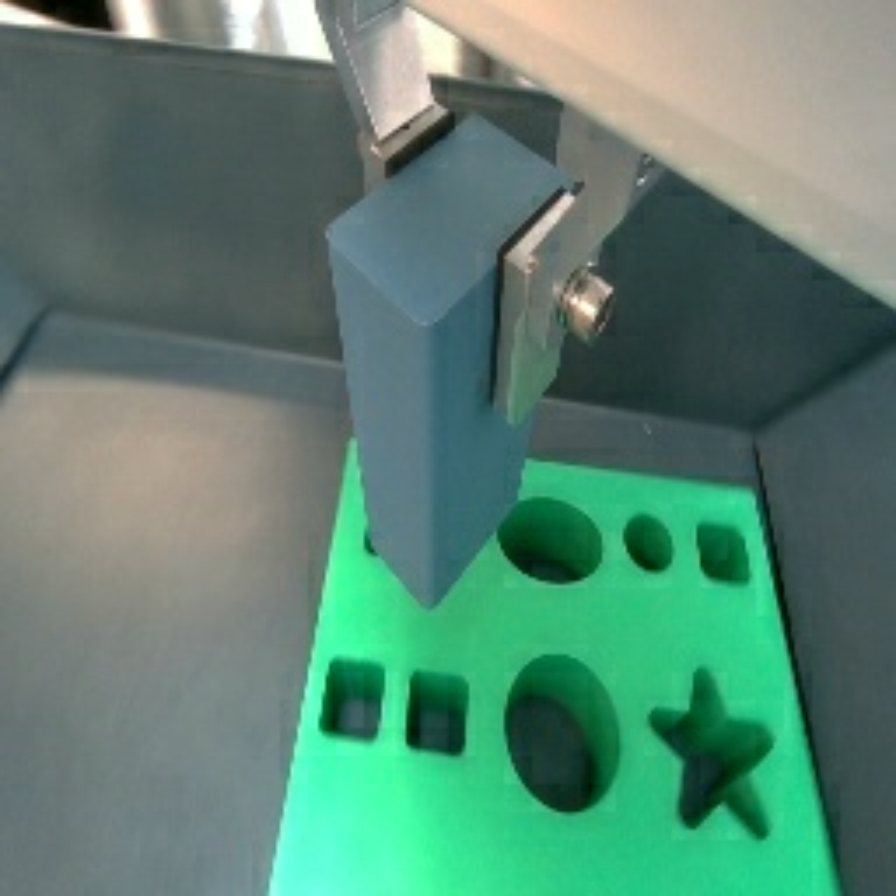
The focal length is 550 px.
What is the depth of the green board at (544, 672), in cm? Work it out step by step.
Actual size ≈ 23.1 cm
Opposite edges: (309, 672), (789, 672)
Size in the image = 789 − 309 = 480 px
Distance from the camera = focal length × actual size / size in the image = 550 × 23.1 / 480 = 26.5 cm
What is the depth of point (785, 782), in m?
0.241
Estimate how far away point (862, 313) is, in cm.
32.5
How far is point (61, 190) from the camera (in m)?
0.357
